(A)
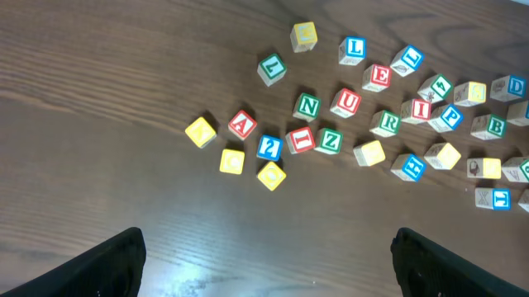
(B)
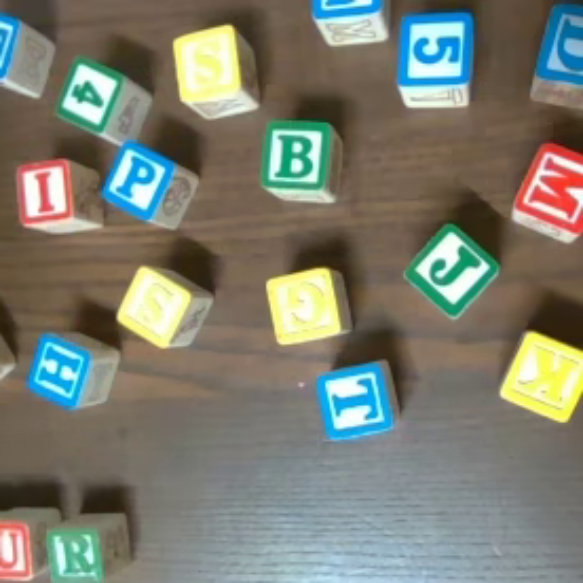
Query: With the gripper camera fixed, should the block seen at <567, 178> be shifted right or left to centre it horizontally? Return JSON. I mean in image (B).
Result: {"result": "left"}
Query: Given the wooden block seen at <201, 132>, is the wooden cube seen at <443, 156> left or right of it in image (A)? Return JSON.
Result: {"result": "right"}
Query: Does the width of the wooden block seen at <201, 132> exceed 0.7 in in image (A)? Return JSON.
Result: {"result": true}
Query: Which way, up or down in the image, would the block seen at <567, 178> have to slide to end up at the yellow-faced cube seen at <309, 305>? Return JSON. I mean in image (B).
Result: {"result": "down"}
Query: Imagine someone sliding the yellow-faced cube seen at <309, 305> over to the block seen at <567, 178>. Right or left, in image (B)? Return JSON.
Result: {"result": "right"}
